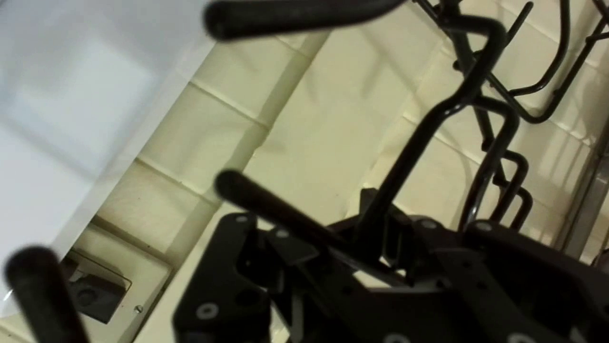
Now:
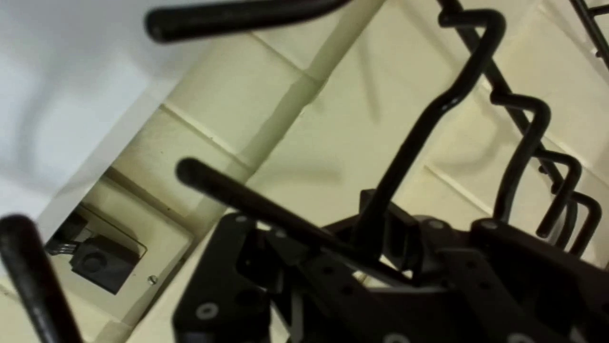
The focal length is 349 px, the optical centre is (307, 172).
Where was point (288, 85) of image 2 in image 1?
[242, 132]
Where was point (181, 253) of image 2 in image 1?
[161, 283]
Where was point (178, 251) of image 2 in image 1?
[159, 282]
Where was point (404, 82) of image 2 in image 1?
[338, 120]
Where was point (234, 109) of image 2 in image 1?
[198, 156]
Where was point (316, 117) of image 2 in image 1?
[267, 156]
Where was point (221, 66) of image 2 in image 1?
[185, 122]
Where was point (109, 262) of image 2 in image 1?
[99, 296]
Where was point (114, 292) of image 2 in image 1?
[105, 322]
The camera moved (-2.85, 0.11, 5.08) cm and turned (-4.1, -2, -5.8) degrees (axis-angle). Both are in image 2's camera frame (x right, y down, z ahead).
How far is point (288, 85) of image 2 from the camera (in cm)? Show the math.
Same point in image 1: (242, 132)
Lens distortion: small
Corrected for the turn = (242, 132) rotated by (4.1, 2, 5.8) degrees = (259, 101)
Shift in x = 259 - 288 = -29 px
Pixels from centre = 259 - 307 = -48 px
Depth = (focal length × move right - pixels from centre × move ahead) / shift = (349 × (-2.85) - (-48) × 5.08) / (-29) = (-994.65 - (-243.84)) / (-29) = -750.81 / (-29) = 25.9 cm
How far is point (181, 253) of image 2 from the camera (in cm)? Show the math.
Same point in image 1: (161, 283)
Lens distortion: small
Corrected for the turn = (161, 283) rotated by (4.1, 2, 5.8) degrees = (169, 241)
Shift in x = 169 - 181 = -12 px
Pixels from centre = 169 - 307 = -138 px
Depth = (focal length × move right - pixels from centre × move ahead) / shift = (349 × (-2.85) - (-138) × 5.08) / (-12) = (-994.65 - (-701.04)) / (-12) = -293.61 / (-12) = 24.5 cm
